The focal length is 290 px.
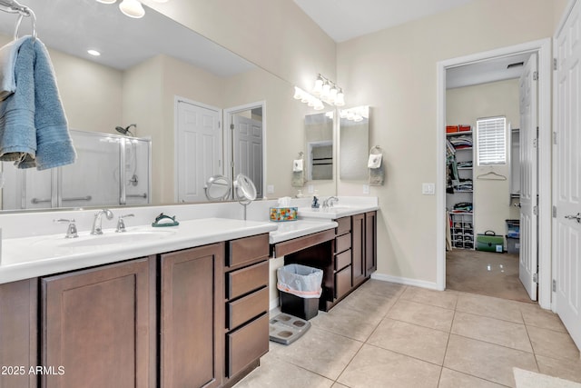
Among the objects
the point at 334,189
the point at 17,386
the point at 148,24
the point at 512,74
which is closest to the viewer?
the point at 17,386

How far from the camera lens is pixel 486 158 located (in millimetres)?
4797

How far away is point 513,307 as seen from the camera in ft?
8.28

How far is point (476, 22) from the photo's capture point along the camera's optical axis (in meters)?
2.80

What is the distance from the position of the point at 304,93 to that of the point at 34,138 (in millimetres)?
2499

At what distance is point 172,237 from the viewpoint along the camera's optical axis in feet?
3.88

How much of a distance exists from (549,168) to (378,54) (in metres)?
1.99

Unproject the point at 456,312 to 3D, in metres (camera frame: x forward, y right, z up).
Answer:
(2.45, 1.38, -0.98)

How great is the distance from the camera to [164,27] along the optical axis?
1.73 meters

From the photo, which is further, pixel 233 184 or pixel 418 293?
pixel 418 293

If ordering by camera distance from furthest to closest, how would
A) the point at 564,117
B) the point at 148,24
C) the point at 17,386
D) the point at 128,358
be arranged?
the point at 564,117
the point at 148,24
the point at 128,358
the point at 17,386

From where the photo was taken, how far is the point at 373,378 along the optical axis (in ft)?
5.23

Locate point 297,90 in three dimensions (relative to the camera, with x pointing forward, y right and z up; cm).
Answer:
(299, 7, 105)

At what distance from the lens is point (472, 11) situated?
9.23ft

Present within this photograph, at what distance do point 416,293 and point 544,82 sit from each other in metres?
2.15

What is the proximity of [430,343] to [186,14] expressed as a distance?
8.66ft

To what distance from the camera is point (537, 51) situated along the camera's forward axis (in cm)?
255

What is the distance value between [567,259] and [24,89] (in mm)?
3115

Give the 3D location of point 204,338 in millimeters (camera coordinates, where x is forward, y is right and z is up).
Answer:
(1279, -373, -627)

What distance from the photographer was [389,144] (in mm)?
3244

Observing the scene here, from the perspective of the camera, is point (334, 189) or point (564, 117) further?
point (334, 189)

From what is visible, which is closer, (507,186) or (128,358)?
(128,358)

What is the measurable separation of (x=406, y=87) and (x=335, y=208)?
4.91ft
